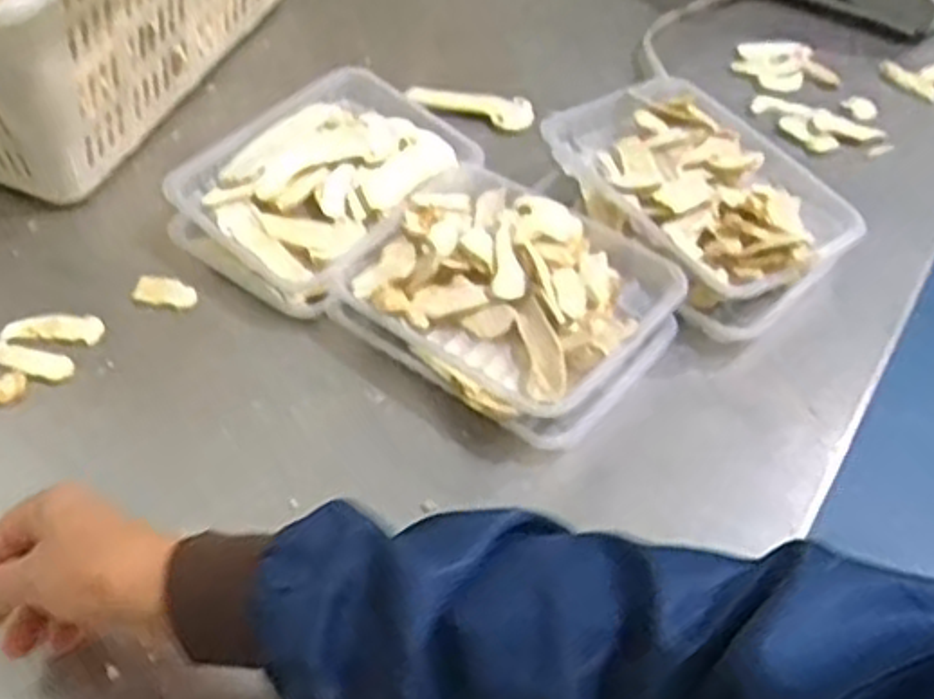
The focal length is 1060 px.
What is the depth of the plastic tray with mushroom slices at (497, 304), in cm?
64.4
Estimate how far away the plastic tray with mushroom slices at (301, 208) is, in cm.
70.9
